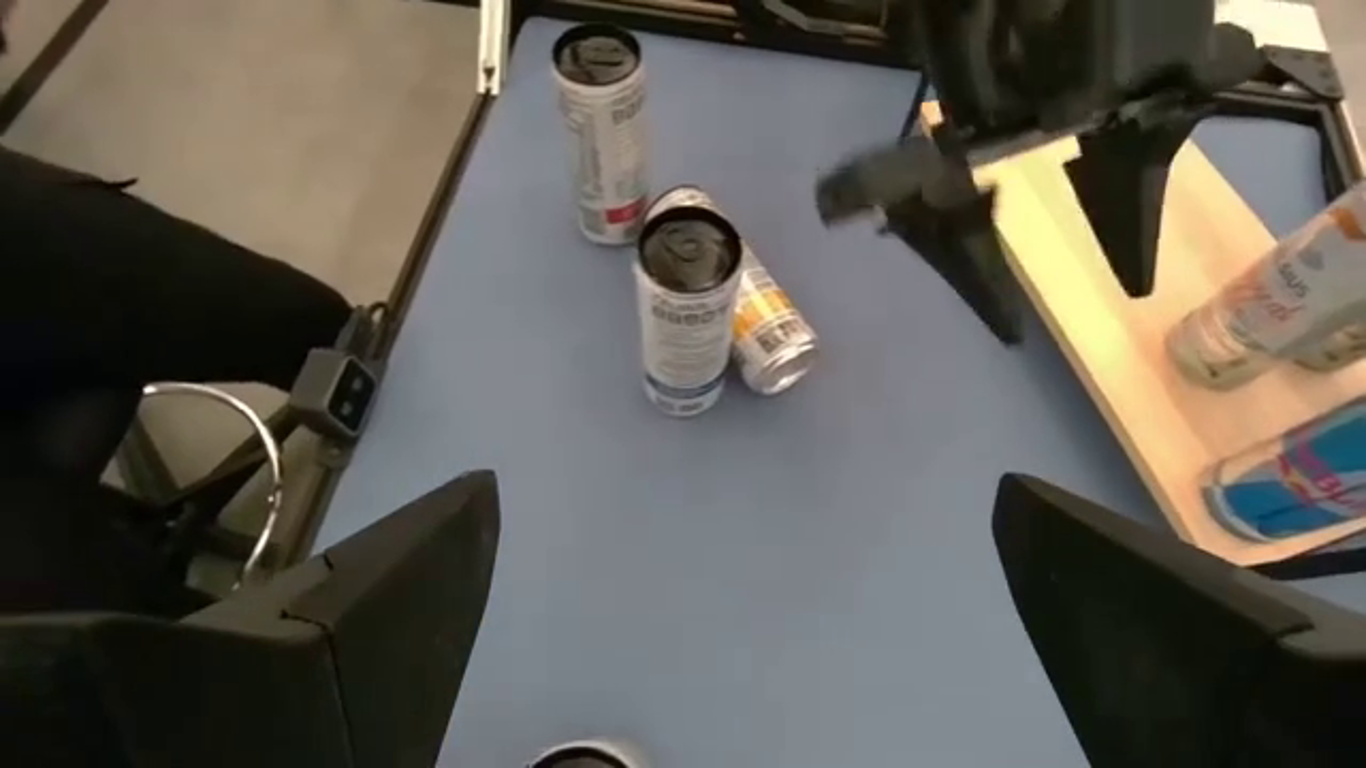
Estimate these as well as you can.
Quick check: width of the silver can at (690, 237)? 4.9 centimetres.
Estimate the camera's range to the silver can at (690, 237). 35.5 centimetres.
